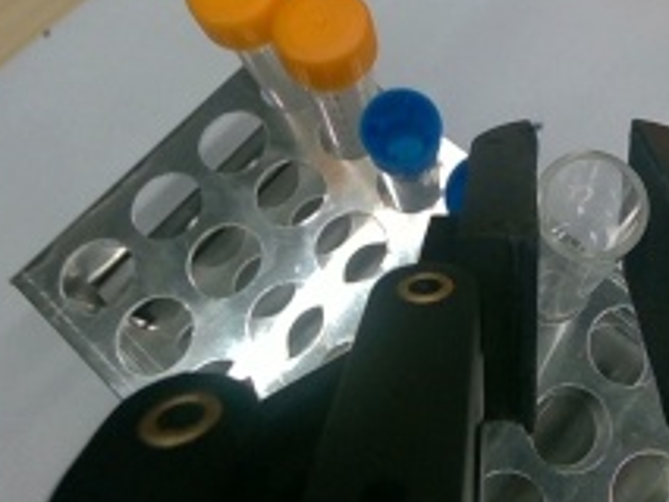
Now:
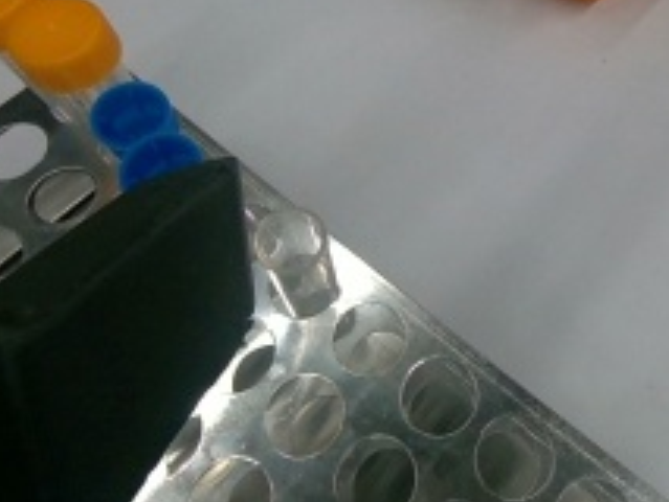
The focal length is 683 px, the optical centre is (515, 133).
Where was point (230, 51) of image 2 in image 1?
[393, 15]
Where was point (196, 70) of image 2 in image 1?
hidden
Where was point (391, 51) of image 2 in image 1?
[559, 11]
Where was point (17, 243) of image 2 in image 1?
[254, 239]
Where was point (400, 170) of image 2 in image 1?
[582, 141]
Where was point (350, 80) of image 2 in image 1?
[520, 43]
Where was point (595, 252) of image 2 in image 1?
out of view
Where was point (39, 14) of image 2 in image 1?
[296, 10]
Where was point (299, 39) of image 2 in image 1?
out of view
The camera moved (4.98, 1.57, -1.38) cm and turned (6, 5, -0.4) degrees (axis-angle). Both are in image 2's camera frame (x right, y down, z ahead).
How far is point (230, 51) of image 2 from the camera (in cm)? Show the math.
In image 1: (393, 15)
Lens distortion: small
Without the rotation = (393, 15) rotated by (-6, -5, 0.4) degrees = (333, 85)
Shift in x = 333 − 230 = 103 px
Pixels from centre = 333 − 515 = -182 px
Depth = (focal length × move right − pixels from centre × move ahead) ÷ shift = (683 × 4.98 − (-182) × (-1.38)) ÷ 103 = (3401.34 − 251.16) ÷ 103 = 3150.18 ÷ 103 = 30.6 cm
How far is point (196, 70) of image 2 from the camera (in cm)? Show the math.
In image 1: hidden, so can't triangulate
Estimated depth ≈ 29.6 cm
